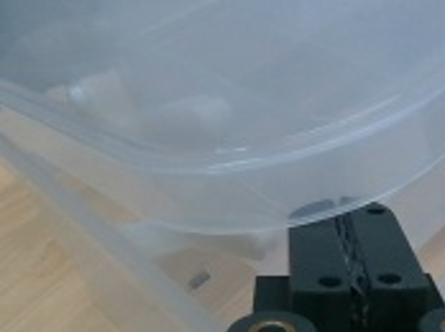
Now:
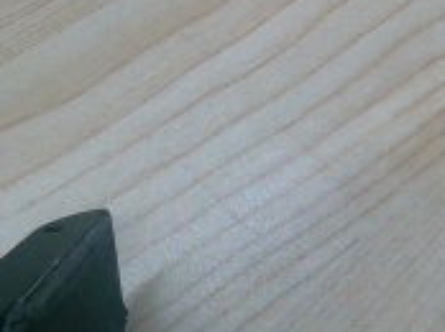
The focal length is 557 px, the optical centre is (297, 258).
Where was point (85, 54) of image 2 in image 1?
out of view
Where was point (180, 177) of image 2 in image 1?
out of view
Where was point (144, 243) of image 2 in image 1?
out of view
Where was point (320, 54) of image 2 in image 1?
out of view
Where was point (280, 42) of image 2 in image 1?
out of view
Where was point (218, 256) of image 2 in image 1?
out of view
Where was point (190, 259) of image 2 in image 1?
out of view
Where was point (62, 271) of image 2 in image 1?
on the gripper
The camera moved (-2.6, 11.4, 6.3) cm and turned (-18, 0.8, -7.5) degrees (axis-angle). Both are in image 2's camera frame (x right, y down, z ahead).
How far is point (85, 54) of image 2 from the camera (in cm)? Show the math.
In image 1: out of view, so can't triangulate
Estimated depth ≈ 12.9 cm
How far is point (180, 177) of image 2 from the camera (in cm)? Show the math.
In image 1: out of view, so can't triangulate
Estimated depth ≈ 11.6 cm
